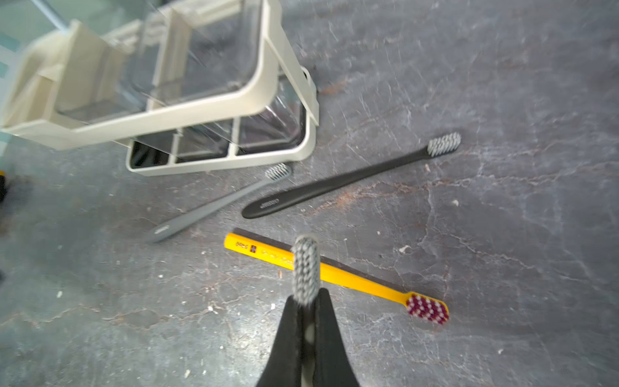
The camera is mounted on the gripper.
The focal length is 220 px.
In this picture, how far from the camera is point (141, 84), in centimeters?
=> Looks like 13.9 cm.
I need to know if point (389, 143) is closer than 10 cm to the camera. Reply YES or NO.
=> NO
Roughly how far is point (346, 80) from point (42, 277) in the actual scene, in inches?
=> It comes to 18.0 in.
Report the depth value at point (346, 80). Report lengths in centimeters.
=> Its depth is about 20.9 cm.
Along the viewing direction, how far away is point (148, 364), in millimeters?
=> Looks like 212 mm.
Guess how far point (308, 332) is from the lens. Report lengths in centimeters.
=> About 8.0 cm from the camera.
